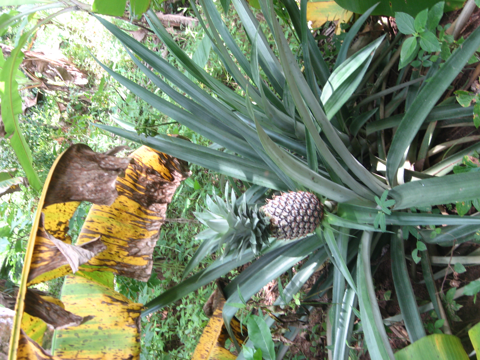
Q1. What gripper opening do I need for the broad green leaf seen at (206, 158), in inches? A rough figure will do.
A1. Around 2 inches across.

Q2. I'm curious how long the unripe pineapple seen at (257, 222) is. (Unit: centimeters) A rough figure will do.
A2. That's around 25 centimeters.

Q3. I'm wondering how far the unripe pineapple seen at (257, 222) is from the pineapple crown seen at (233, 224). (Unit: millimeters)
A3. Roughly 50 millimeters.

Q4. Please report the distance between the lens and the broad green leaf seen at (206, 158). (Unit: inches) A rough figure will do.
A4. That's 33 inches.

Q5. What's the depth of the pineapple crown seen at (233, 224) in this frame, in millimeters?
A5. That's 670 millimeters.

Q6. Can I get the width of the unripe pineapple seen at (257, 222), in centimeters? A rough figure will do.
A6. Something like 12 centimeters.

